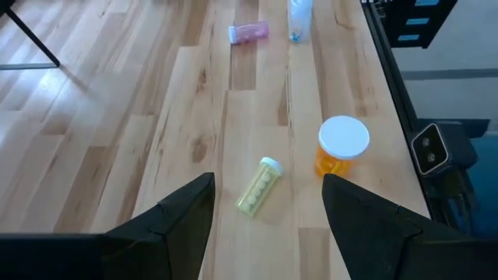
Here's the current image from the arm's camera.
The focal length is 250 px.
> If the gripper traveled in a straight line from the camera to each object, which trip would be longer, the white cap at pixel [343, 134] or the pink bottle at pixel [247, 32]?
the pink bottle
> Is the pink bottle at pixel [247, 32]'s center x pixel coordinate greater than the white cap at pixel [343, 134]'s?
no
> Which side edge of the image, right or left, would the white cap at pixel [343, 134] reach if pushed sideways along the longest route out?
left
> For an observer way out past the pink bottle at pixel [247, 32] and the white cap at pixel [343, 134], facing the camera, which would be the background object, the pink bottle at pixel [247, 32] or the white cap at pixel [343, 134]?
the white cap
